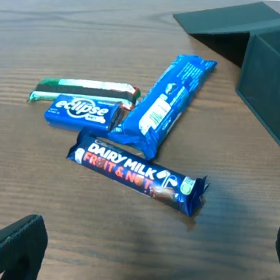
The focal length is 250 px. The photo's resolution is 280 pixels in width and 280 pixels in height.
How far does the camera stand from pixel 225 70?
0.362 metres

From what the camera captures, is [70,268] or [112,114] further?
[112,114]

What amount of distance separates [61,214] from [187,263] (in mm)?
120

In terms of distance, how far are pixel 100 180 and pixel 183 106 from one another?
0.393 feet

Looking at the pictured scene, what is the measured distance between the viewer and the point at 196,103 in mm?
319

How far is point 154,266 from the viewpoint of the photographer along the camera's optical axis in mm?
200

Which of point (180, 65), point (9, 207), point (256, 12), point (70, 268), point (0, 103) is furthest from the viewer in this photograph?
point (256, 12)

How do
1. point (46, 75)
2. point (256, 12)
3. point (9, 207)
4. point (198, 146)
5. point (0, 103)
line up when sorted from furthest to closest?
point (256, 12) → point (46, 75) → point (0, 103) → point (198, 146) → point (9, 207)

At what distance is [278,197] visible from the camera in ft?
0.750

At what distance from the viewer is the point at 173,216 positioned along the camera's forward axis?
225 millimetres

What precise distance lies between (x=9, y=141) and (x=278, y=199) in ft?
0.954

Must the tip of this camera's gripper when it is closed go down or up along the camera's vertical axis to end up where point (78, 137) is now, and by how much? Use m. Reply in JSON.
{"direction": "up", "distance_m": 0.037}

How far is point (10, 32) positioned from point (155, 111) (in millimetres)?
363

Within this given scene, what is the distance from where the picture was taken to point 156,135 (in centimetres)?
24.5

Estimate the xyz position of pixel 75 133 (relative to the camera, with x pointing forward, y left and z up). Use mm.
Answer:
(298, 73, 8)

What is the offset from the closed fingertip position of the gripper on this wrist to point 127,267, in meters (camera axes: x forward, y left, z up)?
(0.107, 0.017, -0.068)

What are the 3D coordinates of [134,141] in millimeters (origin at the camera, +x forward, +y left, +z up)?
(247, 4, -1)

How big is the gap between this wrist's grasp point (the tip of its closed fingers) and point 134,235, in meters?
0.132

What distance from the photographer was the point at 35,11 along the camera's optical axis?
1.696ft

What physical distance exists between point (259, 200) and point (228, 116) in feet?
0.370

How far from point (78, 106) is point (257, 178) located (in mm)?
206

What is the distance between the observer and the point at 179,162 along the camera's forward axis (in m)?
0.263

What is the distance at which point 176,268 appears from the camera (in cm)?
19.8

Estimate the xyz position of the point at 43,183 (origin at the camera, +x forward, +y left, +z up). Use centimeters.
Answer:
(25.7, 9.4, -4.3)

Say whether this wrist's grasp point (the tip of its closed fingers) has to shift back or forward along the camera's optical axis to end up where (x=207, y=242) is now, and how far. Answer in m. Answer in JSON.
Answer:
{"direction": "forward", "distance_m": 0.114}

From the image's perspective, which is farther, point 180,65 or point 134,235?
point 180,65

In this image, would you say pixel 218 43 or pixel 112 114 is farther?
pixel 218 43
